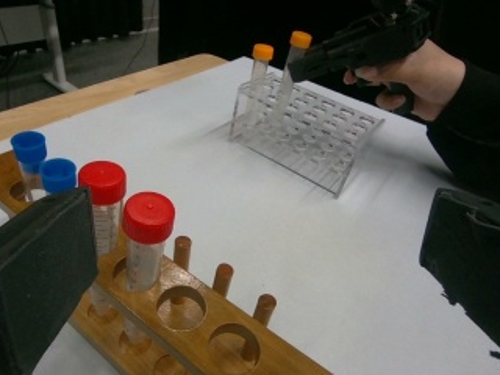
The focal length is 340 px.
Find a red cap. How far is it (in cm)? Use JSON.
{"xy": [149, 211], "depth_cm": 13.8}
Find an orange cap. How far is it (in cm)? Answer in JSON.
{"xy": [261, 52], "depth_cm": 36.2}
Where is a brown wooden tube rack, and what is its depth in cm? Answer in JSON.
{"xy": [207, 358], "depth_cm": 14.1}
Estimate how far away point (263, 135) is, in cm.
40.7
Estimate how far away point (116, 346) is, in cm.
20.7
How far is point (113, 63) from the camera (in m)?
2.138
